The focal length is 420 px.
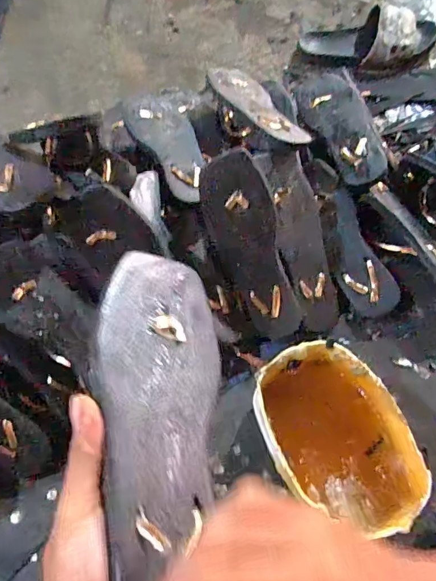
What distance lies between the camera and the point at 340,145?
60.0 cm

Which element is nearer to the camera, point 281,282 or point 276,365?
point 276,365

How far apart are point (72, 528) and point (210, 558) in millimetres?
89

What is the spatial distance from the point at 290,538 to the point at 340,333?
0.409 metres

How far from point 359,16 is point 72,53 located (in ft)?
1.922

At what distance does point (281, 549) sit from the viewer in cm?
17.1

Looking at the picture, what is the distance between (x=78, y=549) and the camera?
217 millimetres

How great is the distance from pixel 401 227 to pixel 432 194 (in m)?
0.111

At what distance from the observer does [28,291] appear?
0.484 m

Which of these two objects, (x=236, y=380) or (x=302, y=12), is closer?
(x=236, y=380)

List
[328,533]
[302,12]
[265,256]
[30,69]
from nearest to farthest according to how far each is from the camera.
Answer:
[328,533], [265,256], [30,69], [302,12]

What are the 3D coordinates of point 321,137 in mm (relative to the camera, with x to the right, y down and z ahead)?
(152, -225, 616)

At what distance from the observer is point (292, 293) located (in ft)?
1.768

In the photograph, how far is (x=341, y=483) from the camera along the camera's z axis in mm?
434

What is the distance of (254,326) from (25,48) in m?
0.720

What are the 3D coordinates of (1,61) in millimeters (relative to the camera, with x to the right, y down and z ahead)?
(-412, -438, 825)

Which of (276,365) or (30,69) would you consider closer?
(276,365)

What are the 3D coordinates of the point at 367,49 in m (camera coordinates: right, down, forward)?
(0.279, -0.449, 0.781)

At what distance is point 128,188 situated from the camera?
510 millimetres

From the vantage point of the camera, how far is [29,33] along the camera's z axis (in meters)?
0.846

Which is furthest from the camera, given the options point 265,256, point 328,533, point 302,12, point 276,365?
point 302,12

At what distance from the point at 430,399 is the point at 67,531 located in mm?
449

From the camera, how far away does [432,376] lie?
523mm
